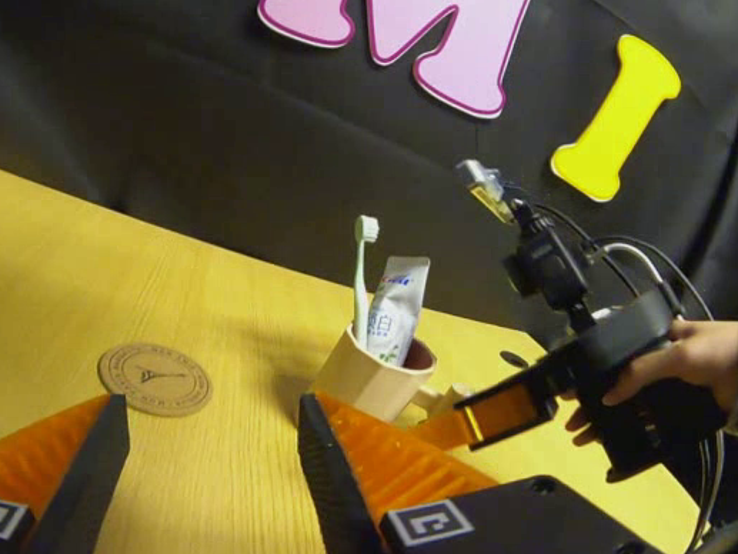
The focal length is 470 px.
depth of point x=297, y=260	66.3 cm.
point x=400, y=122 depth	56.3 cm.
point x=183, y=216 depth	57.9 cm.
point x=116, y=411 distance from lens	12.7 cm.
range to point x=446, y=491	10.6 cm.
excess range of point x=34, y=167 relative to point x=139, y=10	9.3 cm.
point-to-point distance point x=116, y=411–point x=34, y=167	55.2 cm.
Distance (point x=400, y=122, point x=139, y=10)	36.3 cm.
